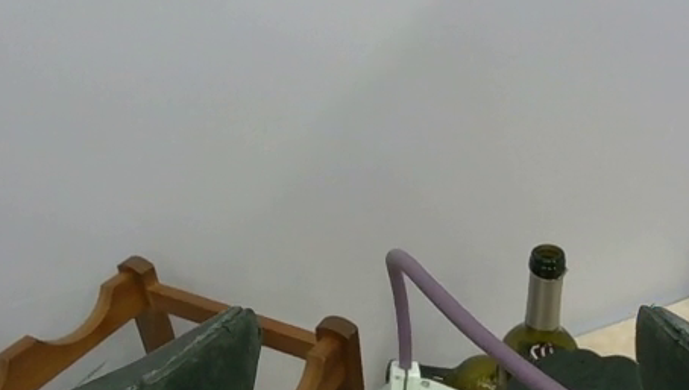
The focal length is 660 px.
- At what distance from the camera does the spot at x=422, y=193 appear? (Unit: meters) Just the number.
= 0.692
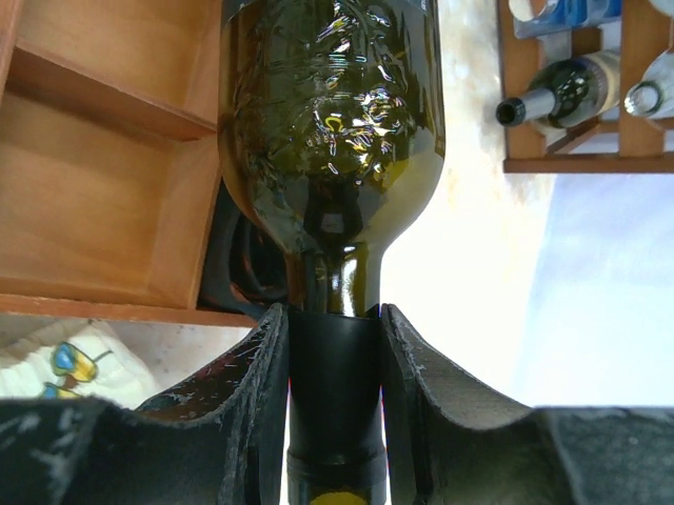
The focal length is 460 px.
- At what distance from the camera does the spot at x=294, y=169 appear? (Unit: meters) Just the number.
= 0.119
